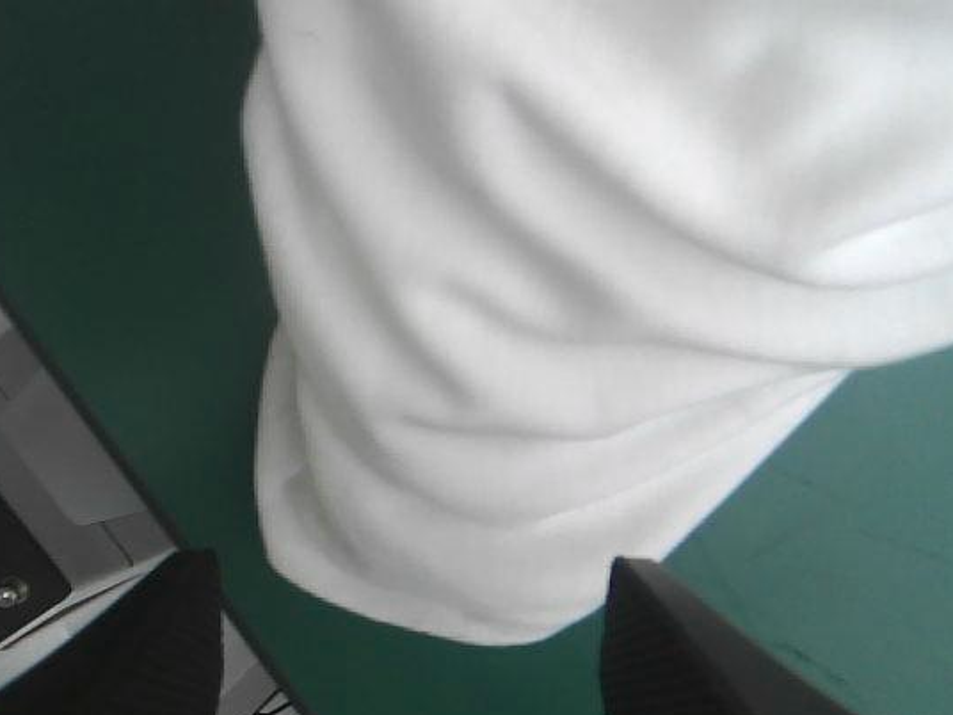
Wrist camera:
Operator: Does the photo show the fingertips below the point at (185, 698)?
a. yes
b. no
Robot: b
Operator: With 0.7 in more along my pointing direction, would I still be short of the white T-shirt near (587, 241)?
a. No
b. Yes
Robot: a
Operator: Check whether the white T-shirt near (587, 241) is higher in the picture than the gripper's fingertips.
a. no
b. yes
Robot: b
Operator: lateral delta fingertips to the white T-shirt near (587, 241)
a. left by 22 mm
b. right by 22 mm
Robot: b
